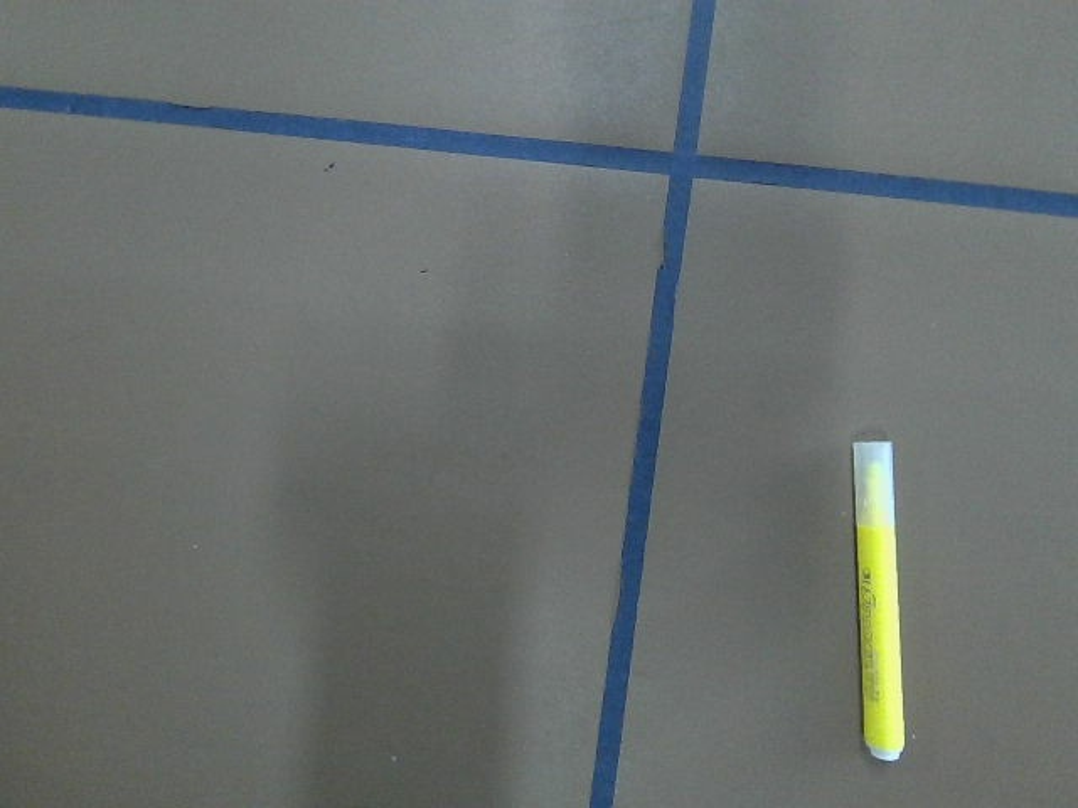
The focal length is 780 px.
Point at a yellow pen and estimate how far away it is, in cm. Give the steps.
Position in the image: (873, 458)
Edge pixels: (871, 441), (885, 759)
Apparent size = sqrt((885 - 871)^2 + (759 - 441)^2) = 318 px
True size ≈ 13.5 cm
Distance = focal length * true size / apparent size = 780 * 13.5 / 318 = 33.1 cm
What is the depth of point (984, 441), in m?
0.337
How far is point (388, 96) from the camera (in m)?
0.359
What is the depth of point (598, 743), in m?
0.343
